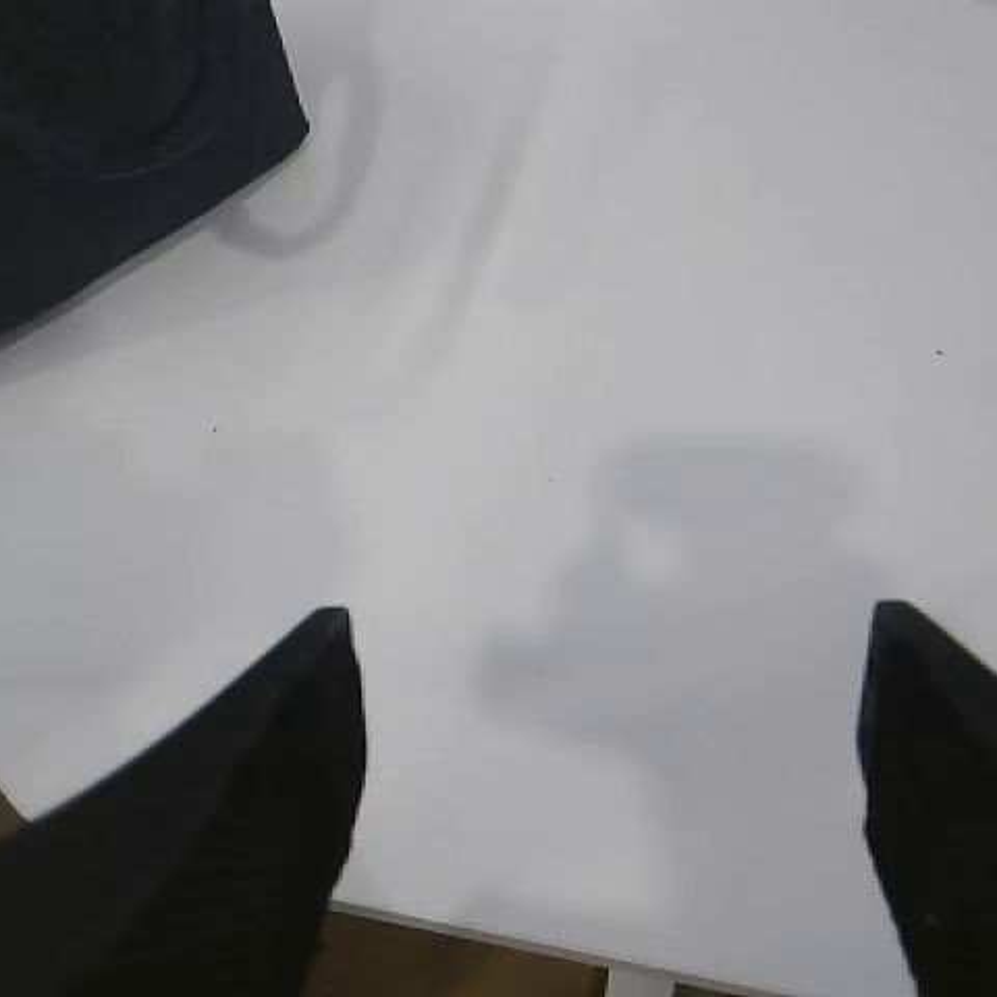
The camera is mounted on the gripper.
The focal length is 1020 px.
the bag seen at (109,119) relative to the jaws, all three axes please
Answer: Left: 16.3 cm, then up: 3.5 cm, then forward: 26.6 cm.
